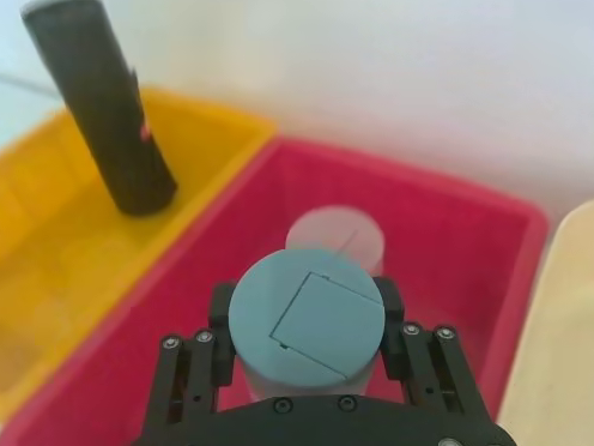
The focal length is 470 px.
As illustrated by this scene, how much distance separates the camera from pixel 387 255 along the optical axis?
32.5cm

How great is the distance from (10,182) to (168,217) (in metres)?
0.119

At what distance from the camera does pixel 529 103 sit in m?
0.285

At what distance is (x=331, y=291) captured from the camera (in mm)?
156

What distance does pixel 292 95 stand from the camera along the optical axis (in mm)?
366

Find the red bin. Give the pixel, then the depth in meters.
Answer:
[464,205], 0.273 meters

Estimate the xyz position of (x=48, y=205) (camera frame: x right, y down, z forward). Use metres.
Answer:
(-0.204, -0.014, 0.379)

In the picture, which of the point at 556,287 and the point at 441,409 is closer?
the point at 441,409

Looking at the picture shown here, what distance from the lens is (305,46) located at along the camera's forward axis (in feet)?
1.086

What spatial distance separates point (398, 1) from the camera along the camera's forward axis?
0.916 ft

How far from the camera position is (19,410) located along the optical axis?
20.2 centimetres

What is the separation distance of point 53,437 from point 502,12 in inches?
12.26

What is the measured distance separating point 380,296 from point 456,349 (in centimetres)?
2.8

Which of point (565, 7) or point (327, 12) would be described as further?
point (327, 12)

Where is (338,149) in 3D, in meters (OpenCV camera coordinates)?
(0.027, -0.048, 0.309)

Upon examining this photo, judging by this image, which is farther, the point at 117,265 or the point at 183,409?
the point at 117,265

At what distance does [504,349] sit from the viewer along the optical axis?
0.202m

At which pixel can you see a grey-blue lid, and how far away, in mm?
(307, 312), 153 mm

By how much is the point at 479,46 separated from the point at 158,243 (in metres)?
0.219
